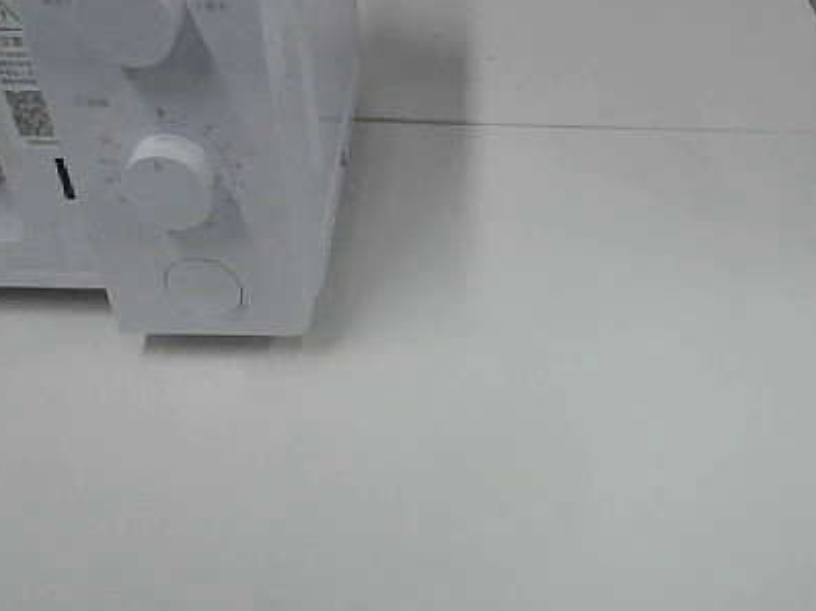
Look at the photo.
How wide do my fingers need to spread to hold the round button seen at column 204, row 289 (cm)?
3.4
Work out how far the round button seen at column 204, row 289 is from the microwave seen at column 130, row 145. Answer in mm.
78
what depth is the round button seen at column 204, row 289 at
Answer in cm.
48.9
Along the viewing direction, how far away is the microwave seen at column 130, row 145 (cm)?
43.1
